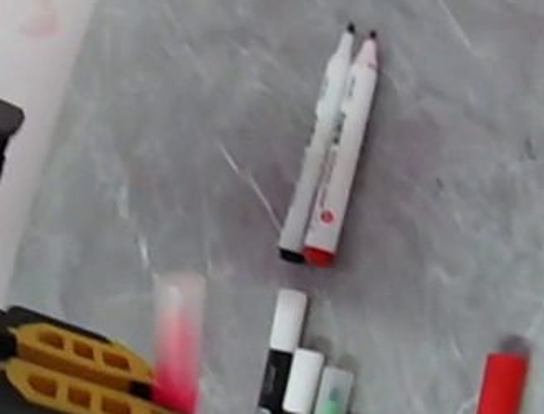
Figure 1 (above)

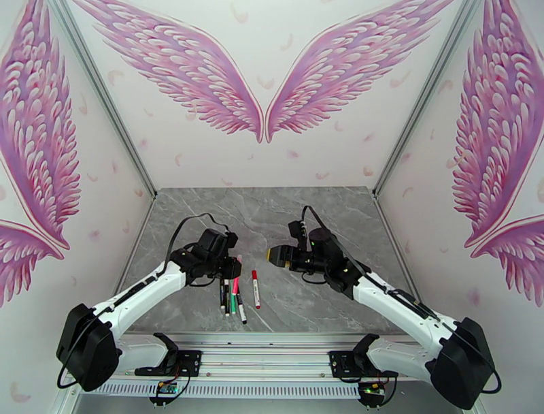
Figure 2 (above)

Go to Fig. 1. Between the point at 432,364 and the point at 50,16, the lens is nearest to the point at 432,364.
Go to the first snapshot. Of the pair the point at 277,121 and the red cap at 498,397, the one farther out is the point at 277,121.
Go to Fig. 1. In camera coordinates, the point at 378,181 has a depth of 35.7 centimetres.
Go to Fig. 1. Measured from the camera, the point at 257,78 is 45.1 centimetres away.
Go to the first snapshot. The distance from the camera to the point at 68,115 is 64.2 centimetres.
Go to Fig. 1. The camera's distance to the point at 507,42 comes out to 32.1 centimetres.
